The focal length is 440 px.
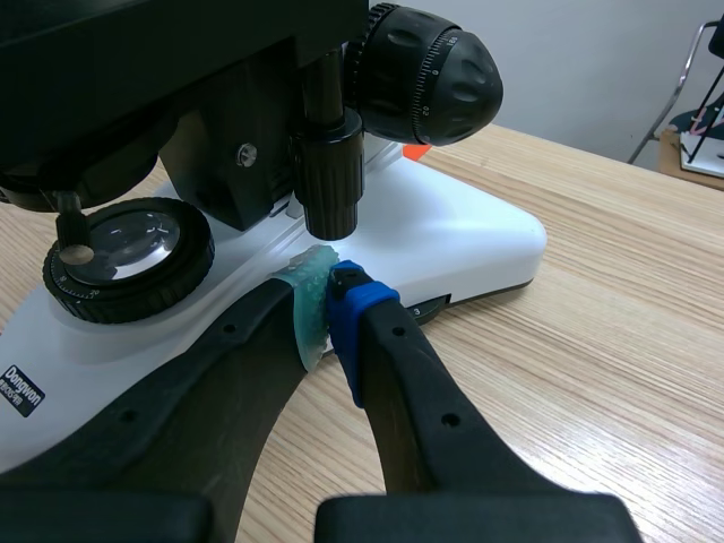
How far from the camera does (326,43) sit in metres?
0.12

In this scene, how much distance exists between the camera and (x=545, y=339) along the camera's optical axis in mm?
246

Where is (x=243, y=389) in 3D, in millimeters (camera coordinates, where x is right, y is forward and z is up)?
(-25, 87, -24)

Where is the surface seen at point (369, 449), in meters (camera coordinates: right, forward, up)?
(0.000, 0.205, -0.084)

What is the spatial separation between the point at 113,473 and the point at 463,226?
20.9 cm

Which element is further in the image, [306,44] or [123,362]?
[123,362]

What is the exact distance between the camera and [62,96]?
7.8cm

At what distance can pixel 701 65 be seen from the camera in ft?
3.09

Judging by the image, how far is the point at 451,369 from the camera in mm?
234

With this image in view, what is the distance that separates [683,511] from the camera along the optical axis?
185 mm

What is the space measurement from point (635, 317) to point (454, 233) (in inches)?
4.76

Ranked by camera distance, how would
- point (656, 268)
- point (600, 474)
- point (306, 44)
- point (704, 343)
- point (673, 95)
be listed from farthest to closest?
point (673, 95) → point (656, 268) → point (704, 343) → point (600, 474) → point (306, 44)

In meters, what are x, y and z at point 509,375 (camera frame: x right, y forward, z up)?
(0.074, 0.231, -0.055)

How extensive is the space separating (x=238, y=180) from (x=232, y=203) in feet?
0.04

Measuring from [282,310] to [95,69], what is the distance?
5.9 centimetres

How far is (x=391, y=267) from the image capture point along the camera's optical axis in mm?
220

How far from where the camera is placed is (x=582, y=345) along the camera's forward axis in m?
0.24

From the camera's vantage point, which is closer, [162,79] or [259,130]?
[162,79]

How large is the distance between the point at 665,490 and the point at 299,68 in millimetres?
224

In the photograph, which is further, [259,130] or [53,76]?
[259,130]

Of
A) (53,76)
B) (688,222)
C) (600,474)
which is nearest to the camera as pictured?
(53,76)

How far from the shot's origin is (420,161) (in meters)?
0.37

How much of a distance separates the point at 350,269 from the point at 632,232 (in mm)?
266
